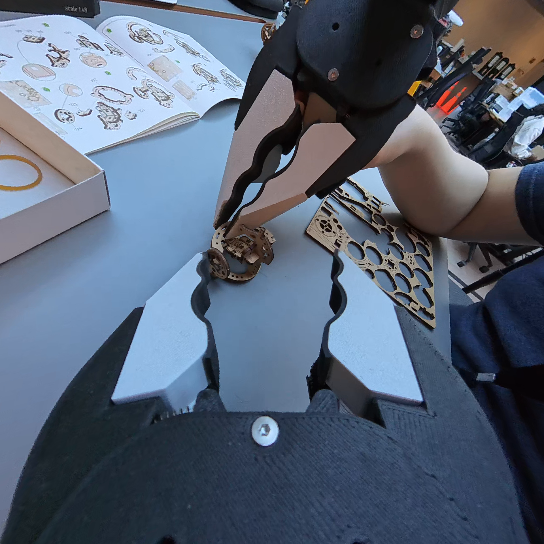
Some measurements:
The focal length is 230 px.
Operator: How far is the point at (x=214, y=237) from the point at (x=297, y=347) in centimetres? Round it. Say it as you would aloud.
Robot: ten centimetres
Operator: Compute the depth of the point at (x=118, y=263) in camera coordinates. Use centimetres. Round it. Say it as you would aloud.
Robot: fourteen centimetres
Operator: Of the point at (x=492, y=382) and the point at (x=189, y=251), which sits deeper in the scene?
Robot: the point at (x=492, y=382)
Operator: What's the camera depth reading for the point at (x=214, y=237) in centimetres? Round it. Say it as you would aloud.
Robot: sixteen centimetres
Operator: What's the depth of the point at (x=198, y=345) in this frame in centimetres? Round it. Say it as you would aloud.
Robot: seven centimetres
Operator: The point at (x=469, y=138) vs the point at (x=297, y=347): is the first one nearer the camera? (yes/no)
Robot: no
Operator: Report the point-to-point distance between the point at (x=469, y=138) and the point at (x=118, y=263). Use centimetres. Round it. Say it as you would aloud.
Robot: six hundred ninety-five centimetres
